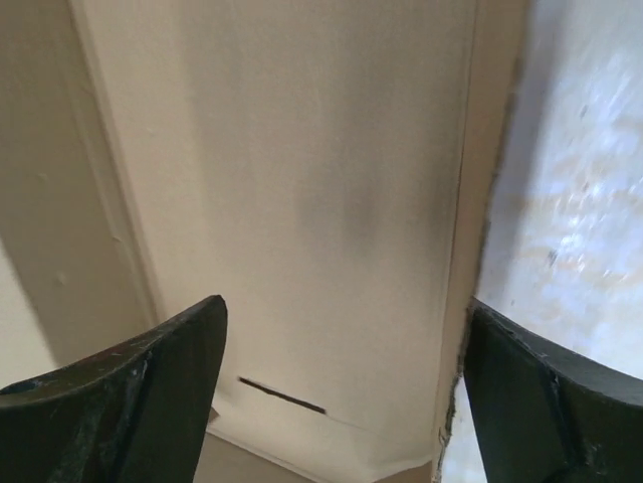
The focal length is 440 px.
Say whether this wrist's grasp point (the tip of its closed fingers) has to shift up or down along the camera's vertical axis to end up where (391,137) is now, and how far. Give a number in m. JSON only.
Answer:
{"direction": "up", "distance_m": 0.062}

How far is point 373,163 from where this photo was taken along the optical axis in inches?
6.95

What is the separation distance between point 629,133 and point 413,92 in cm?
7.7

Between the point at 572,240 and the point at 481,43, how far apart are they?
84 millimetres

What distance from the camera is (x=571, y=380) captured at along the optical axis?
75 mm

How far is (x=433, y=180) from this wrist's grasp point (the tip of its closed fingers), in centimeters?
6.3

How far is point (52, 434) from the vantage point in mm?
63

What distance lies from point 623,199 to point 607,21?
0.204 ft

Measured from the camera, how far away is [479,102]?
15.3 centimetres

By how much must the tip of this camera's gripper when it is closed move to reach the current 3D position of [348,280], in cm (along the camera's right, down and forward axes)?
(0.6, -0.3, 5.7)

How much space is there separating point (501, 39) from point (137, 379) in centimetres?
14.8

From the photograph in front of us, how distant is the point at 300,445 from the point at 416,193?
186 mm

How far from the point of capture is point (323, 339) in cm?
22.8

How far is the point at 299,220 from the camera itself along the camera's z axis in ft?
0.663

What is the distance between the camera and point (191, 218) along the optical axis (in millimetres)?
228

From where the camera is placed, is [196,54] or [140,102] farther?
[140,102]

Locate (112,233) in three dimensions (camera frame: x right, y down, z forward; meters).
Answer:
(-0.112, -0.004, 0.241)

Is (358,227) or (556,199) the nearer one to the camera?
(556,199)

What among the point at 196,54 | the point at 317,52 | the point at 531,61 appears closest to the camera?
the point at 531,61

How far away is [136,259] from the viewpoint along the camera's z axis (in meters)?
0.254

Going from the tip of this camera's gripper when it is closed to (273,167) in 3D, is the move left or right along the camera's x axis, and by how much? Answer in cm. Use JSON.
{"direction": "left", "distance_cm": 2.8}

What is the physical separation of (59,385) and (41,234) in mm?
164

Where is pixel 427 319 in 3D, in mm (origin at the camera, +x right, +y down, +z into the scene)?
(49, 36, 198)

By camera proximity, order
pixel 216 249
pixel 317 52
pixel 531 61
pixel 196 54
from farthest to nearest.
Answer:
pixel 216 249, pixel 196 54, pixel 317 52, pixel 531 61

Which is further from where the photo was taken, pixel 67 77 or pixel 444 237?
pixel 67 77

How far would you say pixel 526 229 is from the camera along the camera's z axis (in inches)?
6.72

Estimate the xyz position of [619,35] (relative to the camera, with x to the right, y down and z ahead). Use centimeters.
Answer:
(9.6, -6.6, 13.2)
